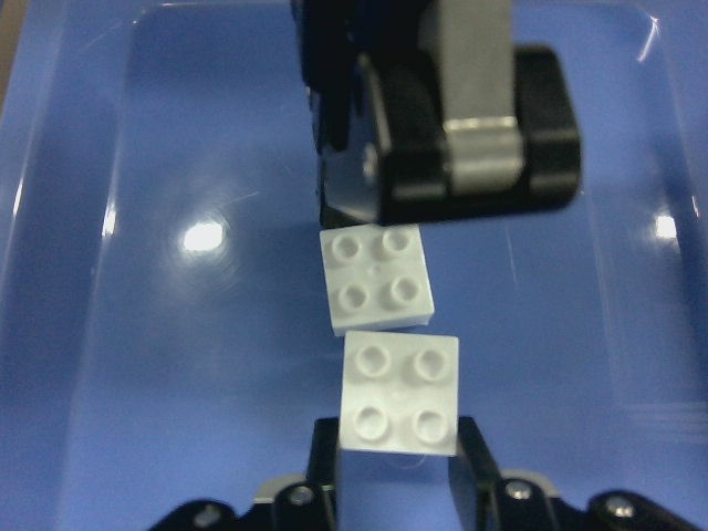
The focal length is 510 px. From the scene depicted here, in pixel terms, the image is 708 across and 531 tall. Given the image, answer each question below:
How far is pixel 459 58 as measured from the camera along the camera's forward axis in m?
0.065

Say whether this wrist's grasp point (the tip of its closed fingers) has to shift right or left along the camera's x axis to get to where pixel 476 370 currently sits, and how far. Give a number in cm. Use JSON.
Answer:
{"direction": "right", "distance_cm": 2.8}

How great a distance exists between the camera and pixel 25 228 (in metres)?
0.163

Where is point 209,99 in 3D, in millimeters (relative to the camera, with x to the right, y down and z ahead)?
(-58, -66, 203)

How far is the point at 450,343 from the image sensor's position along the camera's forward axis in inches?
5.76

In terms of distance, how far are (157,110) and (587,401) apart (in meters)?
0.190

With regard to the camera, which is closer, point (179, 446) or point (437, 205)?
point (437, 205)

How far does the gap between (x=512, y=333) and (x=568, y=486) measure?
50 millimetres

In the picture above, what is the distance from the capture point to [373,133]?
6.7 centimetres

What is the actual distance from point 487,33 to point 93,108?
17.4cm

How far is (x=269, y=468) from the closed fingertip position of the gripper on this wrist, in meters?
0.040

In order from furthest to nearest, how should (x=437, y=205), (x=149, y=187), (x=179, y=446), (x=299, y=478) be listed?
(x=149, y=187), (x=179, y=446), (x=299, y=478), (x=437, y=205)

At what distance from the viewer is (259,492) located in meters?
0.151

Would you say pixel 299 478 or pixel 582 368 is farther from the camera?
pixel 582 368

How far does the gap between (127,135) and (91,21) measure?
4.5 cm

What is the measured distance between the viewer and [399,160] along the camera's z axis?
6.4 centimetres

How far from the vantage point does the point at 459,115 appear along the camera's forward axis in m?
0.066

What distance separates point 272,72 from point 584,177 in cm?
12.7

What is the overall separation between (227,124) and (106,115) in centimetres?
4.6

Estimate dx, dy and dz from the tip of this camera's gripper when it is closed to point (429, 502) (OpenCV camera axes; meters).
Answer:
(0.011, 0.017, 0.001)

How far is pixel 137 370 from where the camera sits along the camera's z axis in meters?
0.174

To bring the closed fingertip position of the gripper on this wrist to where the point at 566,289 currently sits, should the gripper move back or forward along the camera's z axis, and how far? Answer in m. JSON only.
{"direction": "forward", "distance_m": 0.019}

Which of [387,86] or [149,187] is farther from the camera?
[149,187]

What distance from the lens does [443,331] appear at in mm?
176

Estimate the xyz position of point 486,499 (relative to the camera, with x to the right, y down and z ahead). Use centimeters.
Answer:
(3.0, 5.4, 11.9)

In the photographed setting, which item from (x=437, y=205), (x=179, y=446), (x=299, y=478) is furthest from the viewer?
(x=179, y=446)

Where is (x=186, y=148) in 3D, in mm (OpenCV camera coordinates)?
(-65, -45, 197)
